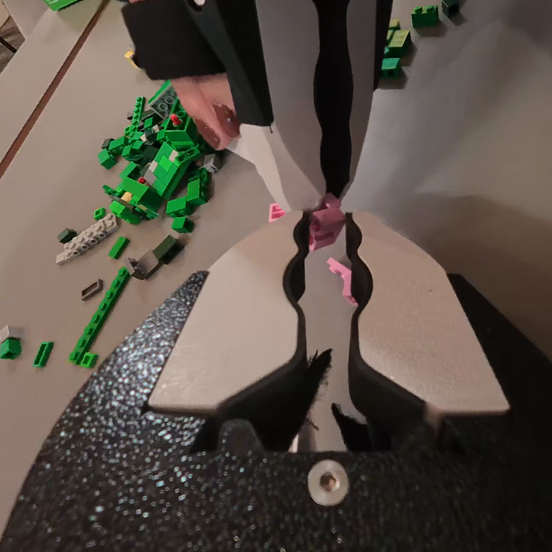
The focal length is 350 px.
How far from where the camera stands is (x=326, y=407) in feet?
0.525

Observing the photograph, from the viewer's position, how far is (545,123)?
15.1 cm

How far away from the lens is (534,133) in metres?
0.153

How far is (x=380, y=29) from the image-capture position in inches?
4.95

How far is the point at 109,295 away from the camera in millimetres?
247

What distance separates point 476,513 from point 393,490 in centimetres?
1.1

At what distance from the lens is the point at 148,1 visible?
0.099 m

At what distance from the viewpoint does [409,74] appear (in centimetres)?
20.2

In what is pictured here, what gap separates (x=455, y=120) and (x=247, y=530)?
0.204 metres

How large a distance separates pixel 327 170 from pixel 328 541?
0.413 ft

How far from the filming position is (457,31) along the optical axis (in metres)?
0.196

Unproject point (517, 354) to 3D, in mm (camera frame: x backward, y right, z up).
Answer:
(-68, 51, -16)

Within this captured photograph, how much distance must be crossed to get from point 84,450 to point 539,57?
253 mm

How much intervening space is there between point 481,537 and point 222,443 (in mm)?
39

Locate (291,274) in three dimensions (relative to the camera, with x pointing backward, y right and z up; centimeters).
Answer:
(-9.8, 0.6, 0.1)

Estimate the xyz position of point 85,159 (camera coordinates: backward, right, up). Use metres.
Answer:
(-0.342, -0.170, 0.111)

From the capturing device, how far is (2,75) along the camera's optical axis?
54.6 centimetres
